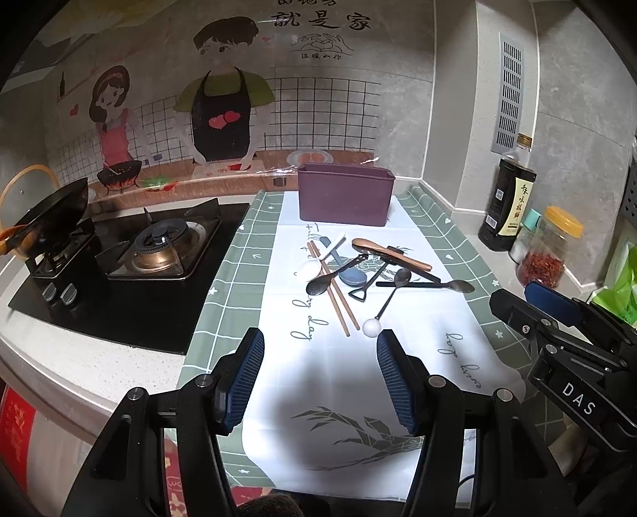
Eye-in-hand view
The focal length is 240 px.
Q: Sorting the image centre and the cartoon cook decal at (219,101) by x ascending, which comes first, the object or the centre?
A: the object
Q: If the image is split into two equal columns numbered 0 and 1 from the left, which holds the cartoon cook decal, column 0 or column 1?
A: column 0
